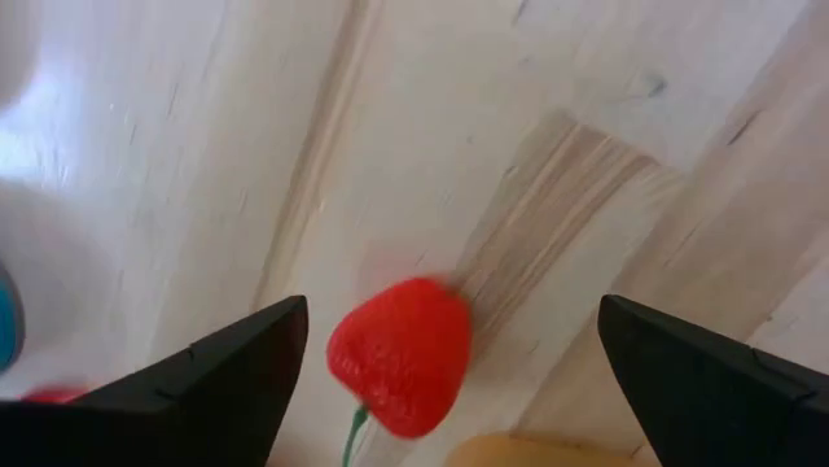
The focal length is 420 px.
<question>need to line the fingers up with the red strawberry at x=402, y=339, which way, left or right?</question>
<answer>left</answer>
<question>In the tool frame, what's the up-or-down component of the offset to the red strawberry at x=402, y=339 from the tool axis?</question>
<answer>0.008 m down</answer>
